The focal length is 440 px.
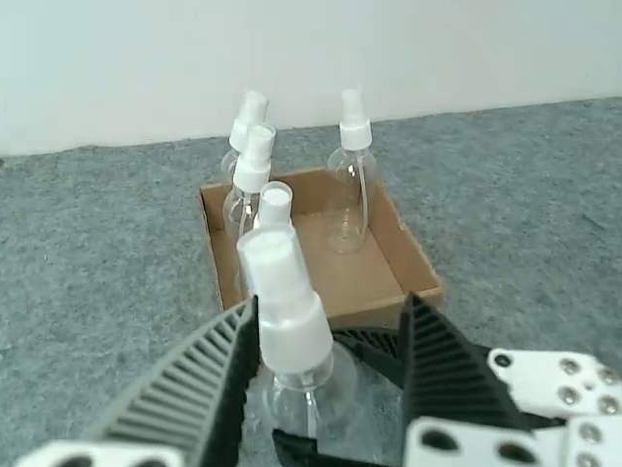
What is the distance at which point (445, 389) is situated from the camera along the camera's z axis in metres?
0.085

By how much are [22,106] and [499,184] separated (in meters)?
0.475

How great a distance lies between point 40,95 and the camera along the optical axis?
16.83 inches

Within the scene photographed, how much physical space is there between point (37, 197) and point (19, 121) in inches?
3.85

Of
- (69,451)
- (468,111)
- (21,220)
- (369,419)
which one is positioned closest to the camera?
(69,451)

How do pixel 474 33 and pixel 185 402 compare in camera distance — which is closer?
pixel 185 402

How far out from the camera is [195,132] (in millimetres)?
482

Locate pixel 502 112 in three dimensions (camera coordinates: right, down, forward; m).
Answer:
(0.226, -0.142, 0.528)

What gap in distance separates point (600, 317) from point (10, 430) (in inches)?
16.13

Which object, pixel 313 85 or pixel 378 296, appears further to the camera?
pixel 313 85

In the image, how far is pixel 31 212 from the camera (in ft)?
1.268

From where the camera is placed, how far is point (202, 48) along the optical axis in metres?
0.438

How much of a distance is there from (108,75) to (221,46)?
11.4cm

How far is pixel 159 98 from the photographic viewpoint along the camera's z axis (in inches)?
17.82

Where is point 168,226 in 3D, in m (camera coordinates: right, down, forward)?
(-0.121, -0.006, 0.376)

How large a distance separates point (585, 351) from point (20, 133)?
0.537m

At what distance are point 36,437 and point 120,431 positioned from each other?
0.815ft

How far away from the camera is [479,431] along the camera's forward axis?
2.86 inches

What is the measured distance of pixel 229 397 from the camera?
9.1cm

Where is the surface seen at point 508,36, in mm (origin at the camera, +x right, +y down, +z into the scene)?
(215, -214, 489)

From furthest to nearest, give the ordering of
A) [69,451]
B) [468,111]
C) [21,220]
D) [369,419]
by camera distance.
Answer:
1. [468,111]
2. [21,220]
3. [369,419]
4. [69,451]

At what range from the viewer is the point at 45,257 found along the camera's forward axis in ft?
1.164

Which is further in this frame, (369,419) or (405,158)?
(405,158)
